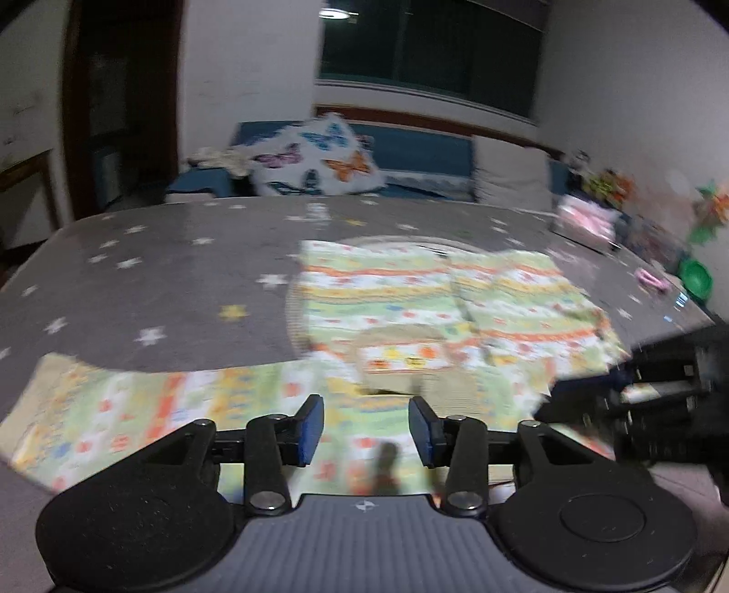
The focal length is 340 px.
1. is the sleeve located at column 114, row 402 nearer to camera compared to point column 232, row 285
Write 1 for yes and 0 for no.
1
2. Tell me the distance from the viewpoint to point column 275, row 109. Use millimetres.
About 1610 mm.
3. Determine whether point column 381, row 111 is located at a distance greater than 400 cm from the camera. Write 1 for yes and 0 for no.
0
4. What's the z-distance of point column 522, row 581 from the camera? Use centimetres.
About 3.8 cm.
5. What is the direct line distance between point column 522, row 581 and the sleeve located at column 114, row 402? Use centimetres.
About 23.9 cm.
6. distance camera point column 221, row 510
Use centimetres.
About 5.3 cm.
